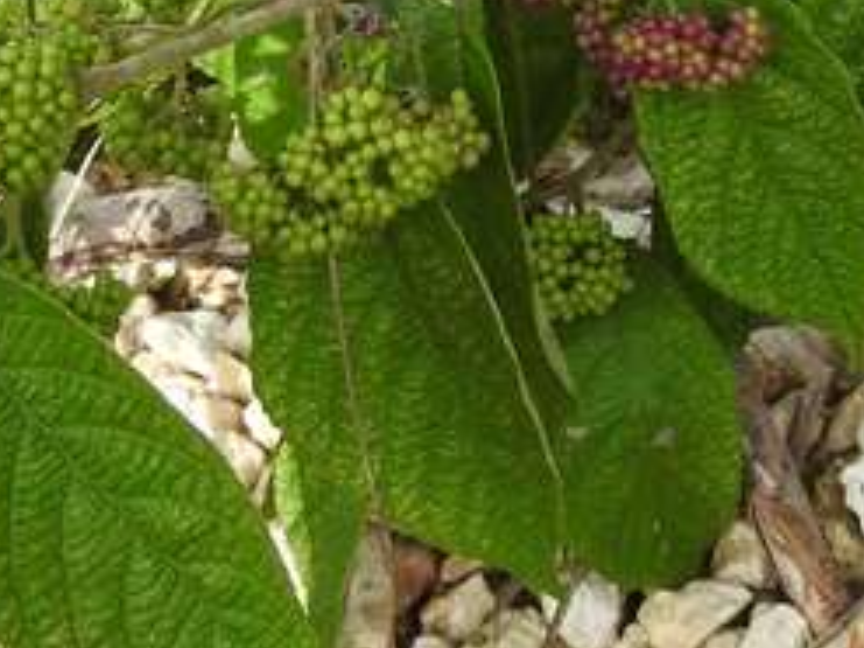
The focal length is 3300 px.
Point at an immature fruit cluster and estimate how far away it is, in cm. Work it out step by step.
Position in the image: (351, 169)
Endpoints: (232, 222), (473, 117)
Apparent size = √((473 - 232)² + (222 - 117)²) = 263 px
Real size ≈ 5.1 cm
Distance from the camera = focal length · real size / apparent size = 3300 · 5.1 / 263 = 64.0 cm
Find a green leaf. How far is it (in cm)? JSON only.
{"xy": [89, 516], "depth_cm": 60.4}
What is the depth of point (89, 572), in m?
0.602
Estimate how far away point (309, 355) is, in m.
0.680
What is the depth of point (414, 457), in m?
0.674
